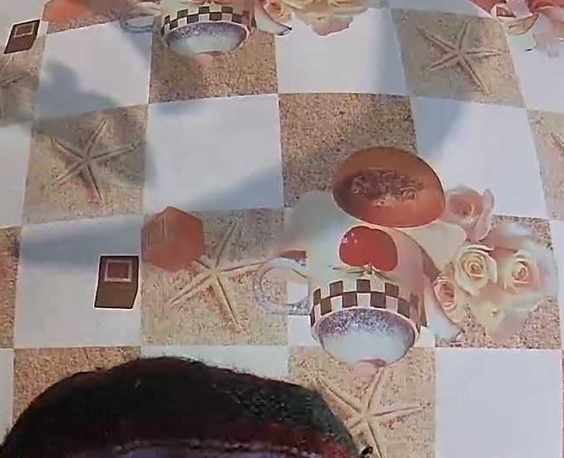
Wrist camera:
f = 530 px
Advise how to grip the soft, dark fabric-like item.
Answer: Pinch a fold gently.
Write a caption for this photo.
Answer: A dark item rests on a patterned surface printed with squares, starfish, cups and roses.
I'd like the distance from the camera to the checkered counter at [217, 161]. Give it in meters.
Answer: I'd estimate 0.255 m.
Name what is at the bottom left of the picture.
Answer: It is a dark, fuzzy, rounded item that looks like fabric, with some dark red along its lower part.
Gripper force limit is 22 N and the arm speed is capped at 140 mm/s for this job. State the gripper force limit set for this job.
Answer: The gripper force limit is 22 N.
